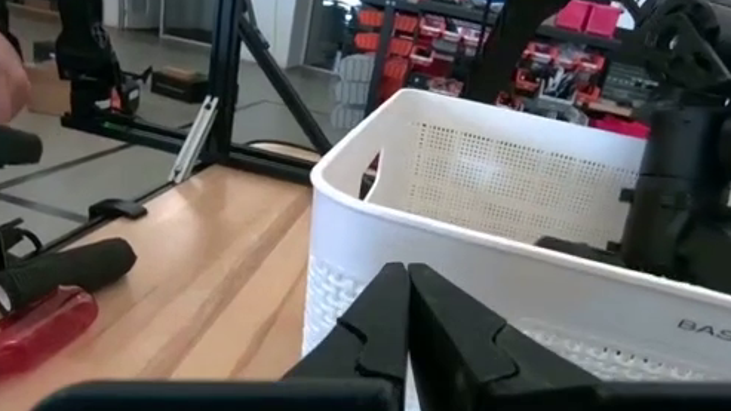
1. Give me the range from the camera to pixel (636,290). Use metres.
0.147 m
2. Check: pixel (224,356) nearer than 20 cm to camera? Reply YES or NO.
NO
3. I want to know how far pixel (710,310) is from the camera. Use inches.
5.7 in
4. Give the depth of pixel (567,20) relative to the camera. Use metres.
2.083 m
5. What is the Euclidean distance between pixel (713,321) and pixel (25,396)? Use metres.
0.374 m
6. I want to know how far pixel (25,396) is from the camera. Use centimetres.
30.6 cm
